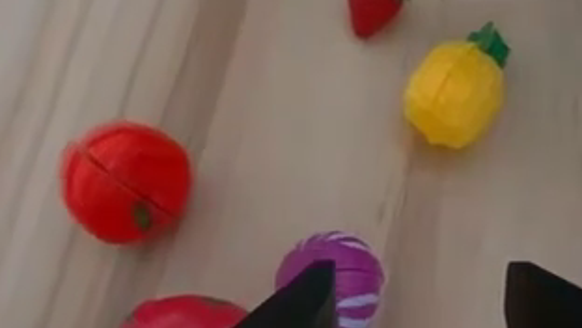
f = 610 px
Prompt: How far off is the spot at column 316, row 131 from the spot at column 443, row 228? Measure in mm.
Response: 87 millimetres

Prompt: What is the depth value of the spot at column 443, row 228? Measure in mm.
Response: 313 millimetres

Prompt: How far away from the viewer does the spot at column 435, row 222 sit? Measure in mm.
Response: 314 millimetres

